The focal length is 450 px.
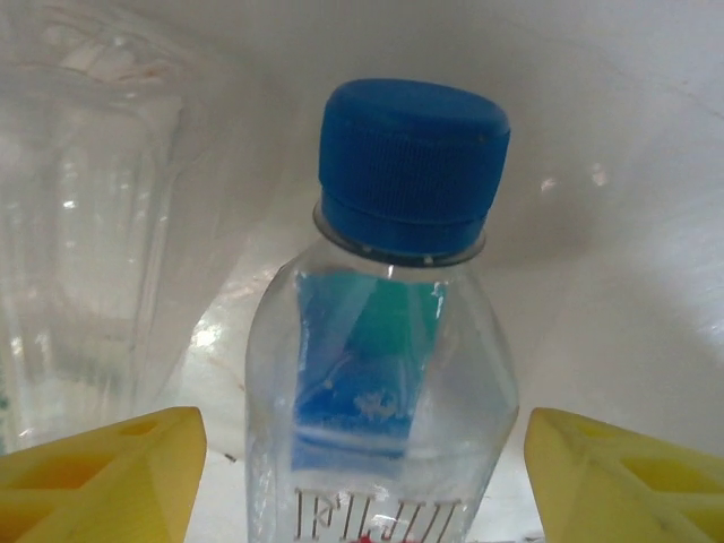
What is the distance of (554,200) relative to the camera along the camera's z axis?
0.351 ft

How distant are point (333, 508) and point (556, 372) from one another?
0.082 m

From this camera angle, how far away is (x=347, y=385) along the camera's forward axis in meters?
0.084

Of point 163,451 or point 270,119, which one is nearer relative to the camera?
point 163,451

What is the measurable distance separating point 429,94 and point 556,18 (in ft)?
0.107

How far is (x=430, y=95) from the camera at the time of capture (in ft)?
0.257

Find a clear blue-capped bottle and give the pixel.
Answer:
(390,341)

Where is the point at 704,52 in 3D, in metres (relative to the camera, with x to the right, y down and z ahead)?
(0.069, -0.044, 0.088)

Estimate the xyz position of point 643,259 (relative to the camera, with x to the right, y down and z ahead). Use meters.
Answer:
(0.073, -0.003, 0.114)

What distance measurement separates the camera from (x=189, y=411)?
8.7cm

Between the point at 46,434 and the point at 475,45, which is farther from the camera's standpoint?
the point at 46,434

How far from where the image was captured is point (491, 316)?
123 millimetres

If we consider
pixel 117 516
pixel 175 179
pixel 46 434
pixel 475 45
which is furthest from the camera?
pixel 46 434

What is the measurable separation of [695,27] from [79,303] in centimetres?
17.0

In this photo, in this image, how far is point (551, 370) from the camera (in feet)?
0.448

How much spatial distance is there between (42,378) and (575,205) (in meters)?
0.181

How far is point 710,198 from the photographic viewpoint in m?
0.104

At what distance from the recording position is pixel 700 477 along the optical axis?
0.067 metres
